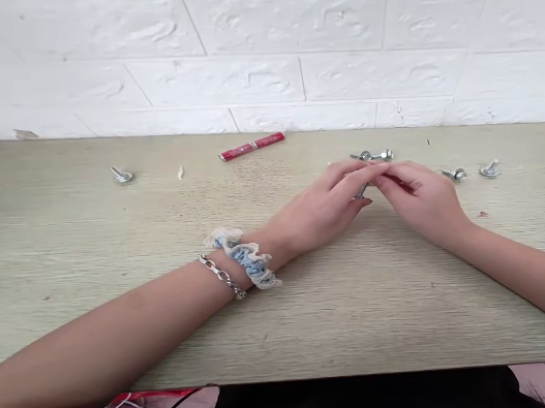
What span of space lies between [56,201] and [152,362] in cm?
30.1

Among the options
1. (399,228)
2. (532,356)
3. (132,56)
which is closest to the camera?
(532,356)

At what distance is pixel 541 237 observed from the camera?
0.957 ft

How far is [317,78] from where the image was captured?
0.418 metres

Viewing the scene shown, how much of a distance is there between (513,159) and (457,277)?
0.819ft

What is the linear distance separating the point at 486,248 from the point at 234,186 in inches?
11.73

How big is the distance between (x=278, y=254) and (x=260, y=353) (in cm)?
10.5

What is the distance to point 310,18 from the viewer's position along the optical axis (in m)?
0.355

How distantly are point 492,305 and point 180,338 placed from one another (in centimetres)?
26.4

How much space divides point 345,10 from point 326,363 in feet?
1.440

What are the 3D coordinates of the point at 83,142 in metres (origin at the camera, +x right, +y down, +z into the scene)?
(-0.260, -0.113, 0.559)

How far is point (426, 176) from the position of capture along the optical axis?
0.894 feet

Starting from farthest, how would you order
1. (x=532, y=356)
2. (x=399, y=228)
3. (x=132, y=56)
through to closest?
(x=132, y=56) → (x=399, y=228) → (x=532, y=356)

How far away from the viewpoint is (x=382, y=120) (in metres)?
0.470

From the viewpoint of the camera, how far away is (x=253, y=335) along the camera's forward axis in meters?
0.279

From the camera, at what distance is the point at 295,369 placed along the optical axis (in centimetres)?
25.1

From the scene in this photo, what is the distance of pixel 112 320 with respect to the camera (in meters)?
0.255

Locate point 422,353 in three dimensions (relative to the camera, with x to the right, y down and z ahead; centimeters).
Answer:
(11.9, 15.8, 23.5)

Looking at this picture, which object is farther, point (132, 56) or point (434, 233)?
point (132, 56)

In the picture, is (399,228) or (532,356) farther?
(399,228)

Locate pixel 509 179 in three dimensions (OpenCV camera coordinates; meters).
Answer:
(0.297, -0.041, 0.358)

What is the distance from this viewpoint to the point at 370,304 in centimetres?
27.7

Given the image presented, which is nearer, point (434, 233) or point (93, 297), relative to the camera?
point (434, 233)
